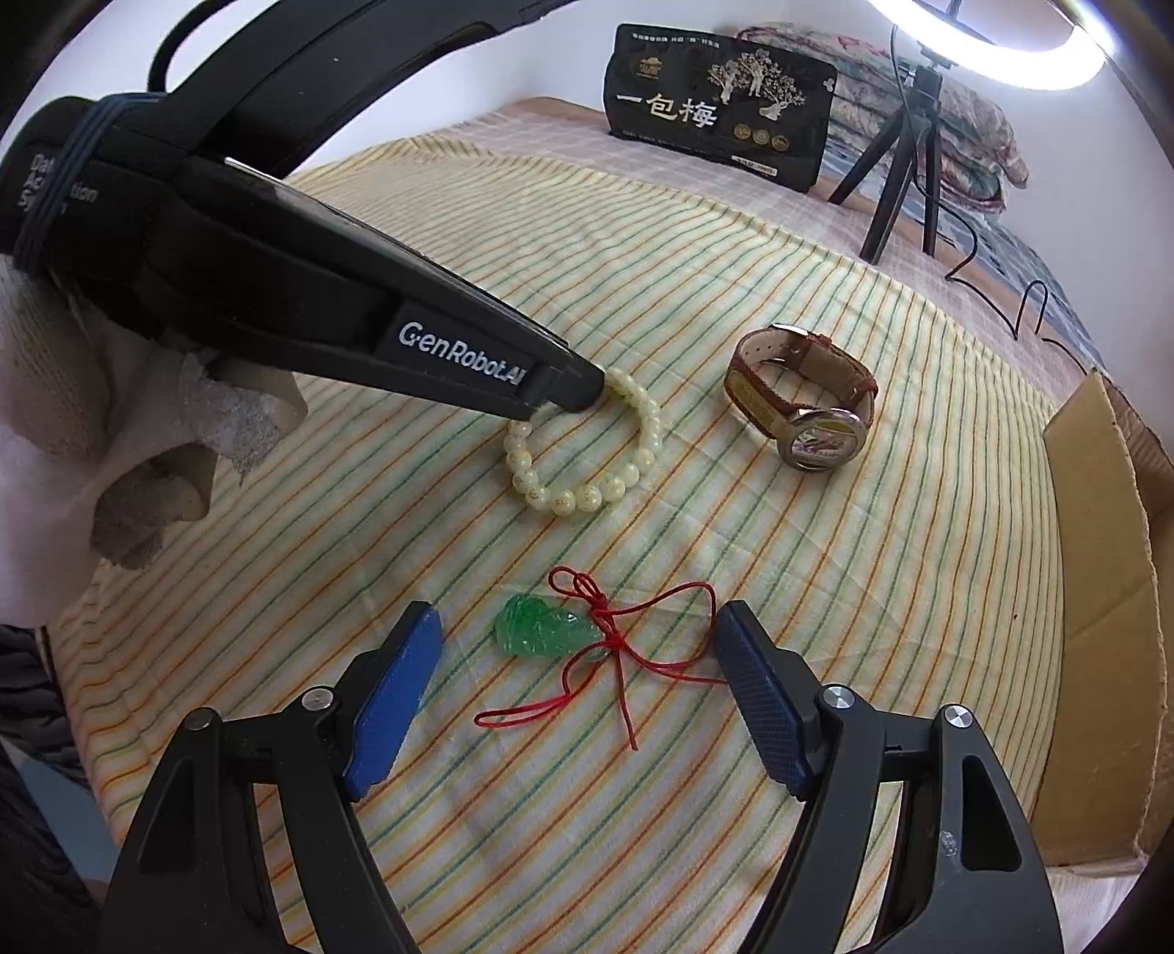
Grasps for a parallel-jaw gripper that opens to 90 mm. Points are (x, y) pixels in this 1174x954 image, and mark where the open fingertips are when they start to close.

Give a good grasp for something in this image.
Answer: [[710, 347], [882, 451]]

